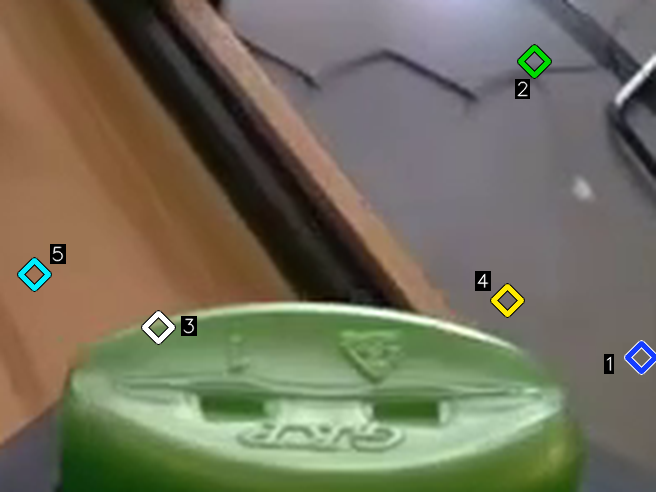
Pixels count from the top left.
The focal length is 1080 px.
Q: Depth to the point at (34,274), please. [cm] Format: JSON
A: {"result_cm": 33}
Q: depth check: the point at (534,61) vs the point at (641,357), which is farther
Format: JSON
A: {"result": "point at (534,61)"}
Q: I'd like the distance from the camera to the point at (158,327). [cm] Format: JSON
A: {"result_cm": 9}
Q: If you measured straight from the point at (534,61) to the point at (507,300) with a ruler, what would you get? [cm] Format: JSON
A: {"result_cm": 56}
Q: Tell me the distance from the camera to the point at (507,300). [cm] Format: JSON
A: {"result_cm": 155}
